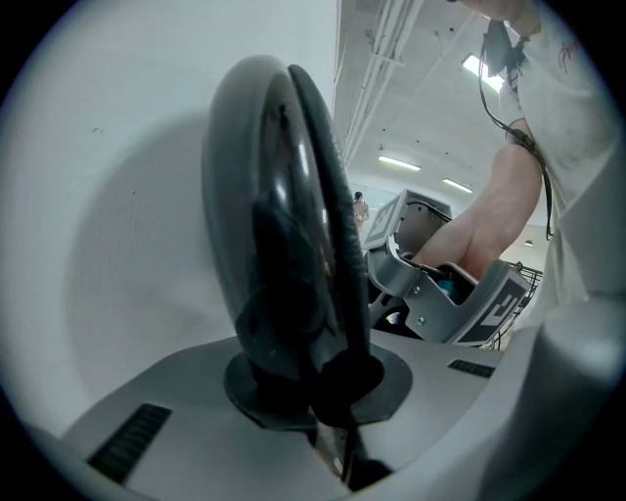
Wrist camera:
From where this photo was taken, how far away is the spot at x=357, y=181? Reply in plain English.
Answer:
Around 3.95 m.
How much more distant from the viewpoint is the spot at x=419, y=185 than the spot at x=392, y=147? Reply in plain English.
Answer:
The spot at x=419, y=185 is 0.55 m farther back.
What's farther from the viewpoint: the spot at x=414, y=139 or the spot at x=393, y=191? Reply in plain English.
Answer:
That's the spot at x=393, y=191.
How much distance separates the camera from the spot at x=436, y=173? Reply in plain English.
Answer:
3.40 m.
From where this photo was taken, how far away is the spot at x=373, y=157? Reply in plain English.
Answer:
Roughly 3.59 m from the viewpoint.
